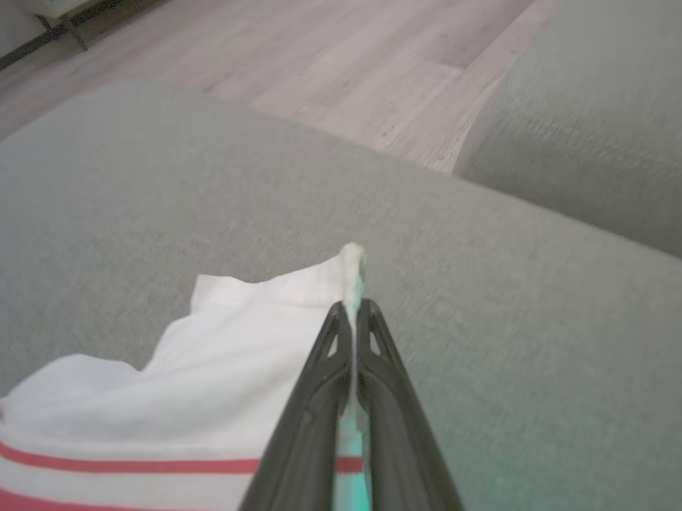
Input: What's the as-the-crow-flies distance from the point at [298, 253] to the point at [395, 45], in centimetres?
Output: 126.7
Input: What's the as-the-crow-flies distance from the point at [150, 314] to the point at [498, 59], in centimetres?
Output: 122.9
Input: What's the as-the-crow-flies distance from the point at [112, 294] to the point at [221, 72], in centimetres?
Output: 133.1
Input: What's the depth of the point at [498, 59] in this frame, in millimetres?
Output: 1086
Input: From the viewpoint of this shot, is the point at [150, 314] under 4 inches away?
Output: Nope
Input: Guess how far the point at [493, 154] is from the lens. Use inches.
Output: 14.2
